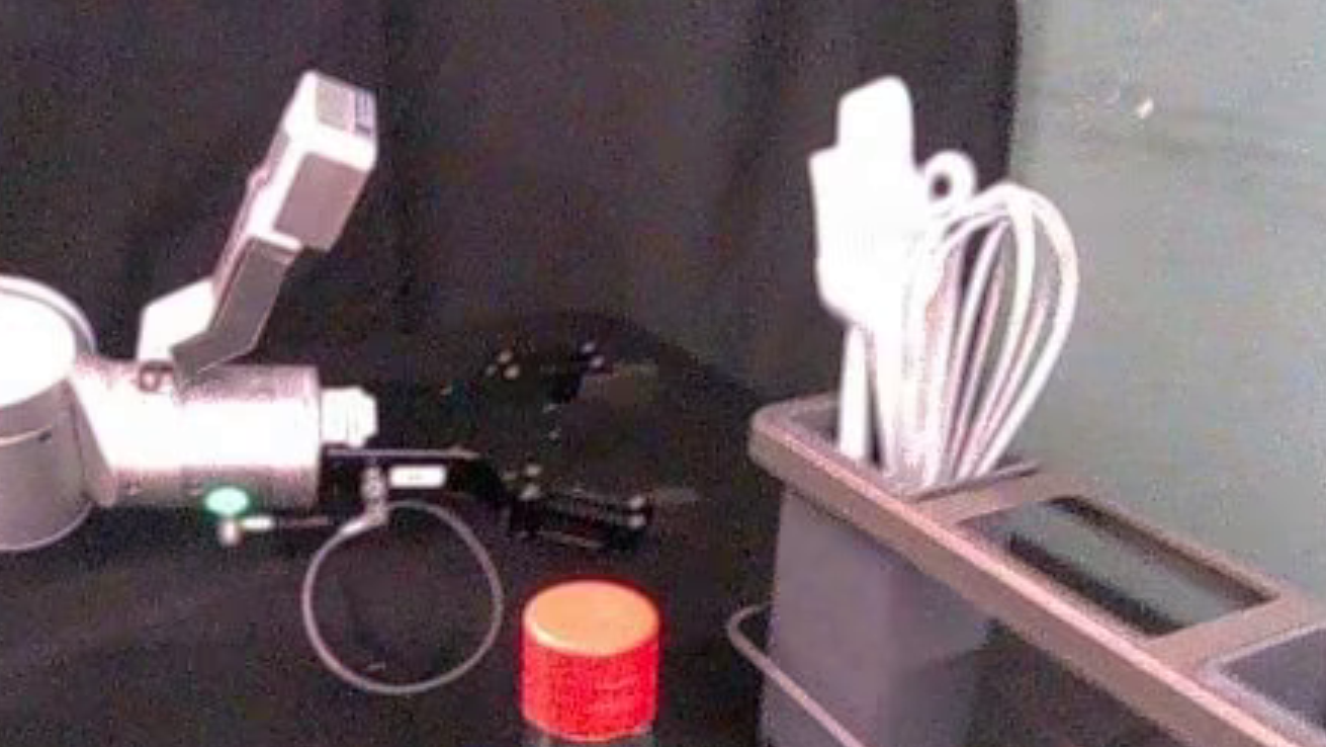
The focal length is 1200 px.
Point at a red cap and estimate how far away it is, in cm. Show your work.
Pixel: (587, 627)
Edges: (590, 581), (590, 739)
Apparent span = 739 - 581 = 158 px
Real span ~ 3.5 cm
Distance = focal length * real span / apparent span = 1200 * 3.5 / 158 = 26.6 cm
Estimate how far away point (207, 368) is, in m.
0.46
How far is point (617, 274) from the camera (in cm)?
98.3
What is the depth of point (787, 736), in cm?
40.8
